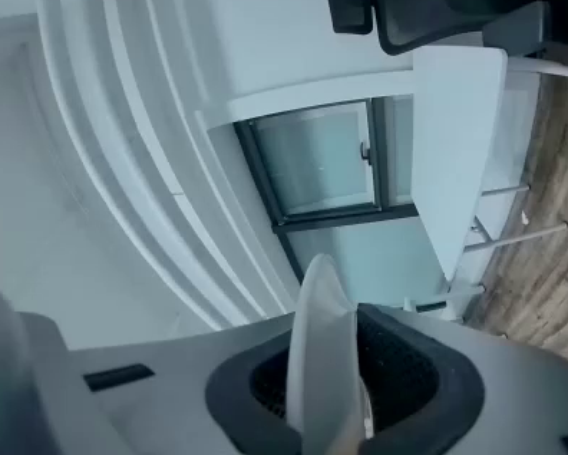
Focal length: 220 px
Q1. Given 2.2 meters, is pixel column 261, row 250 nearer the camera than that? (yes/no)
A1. yes

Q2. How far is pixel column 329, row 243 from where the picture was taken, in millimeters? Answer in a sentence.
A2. Along the camera's viewing axis, pixel column 329, row 243 is 1891 millimeters out.

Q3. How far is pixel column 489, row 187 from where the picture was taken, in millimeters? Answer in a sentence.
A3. The z-distance from the camera to pixel column 489, row 187 is 954 millimeters.

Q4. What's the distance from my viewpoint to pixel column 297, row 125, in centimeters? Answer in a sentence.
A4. The distance from the camera to pixel column 297, row 125 is 127.2 centimeters.

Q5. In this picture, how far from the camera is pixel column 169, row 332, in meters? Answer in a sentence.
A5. Measured from the camera, pixel column 169, row 332 is 2.164 meters away.

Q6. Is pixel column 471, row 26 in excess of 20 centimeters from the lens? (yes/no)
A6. yes

